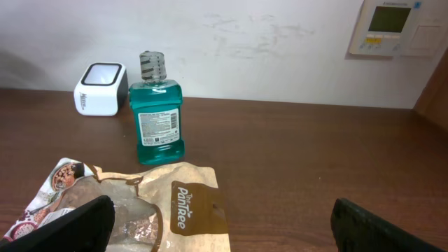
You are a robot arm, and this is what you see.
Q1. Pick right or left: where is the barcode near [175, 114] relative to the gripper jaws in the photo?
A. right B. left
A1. B. left

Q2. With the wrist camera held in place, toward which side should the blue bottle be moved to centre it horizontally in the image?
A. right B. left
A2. A. right

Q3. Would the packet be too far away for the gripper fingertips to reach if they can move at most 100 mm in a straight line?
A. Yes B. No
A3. A. Yes

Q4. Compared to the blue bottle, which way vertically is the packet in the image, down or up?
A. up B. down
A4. B. down

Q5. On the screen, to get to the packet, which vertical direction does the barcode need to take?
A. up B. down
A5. B. down

